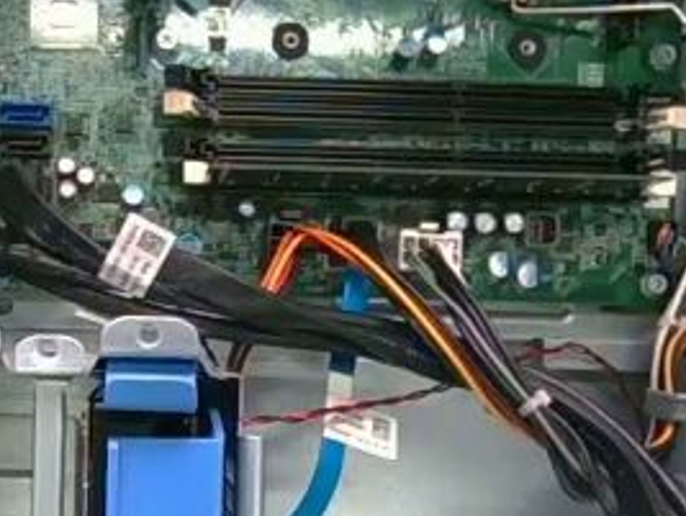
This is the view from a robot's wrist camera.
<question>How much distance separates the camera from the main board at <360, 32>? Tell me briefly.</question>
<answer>I'd say 339 mm.</answer>
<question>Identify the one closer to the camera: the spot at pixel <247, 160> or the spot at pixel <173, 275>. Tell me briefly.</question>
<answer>the spot at pixel <173, 275></answer>
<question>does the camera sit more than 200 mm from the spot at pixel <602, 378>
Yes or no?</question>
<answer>yes</answer>
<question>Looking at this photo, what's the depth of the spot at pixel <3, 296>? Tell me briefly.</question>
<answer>Its depth is about 317 mm.</answer>
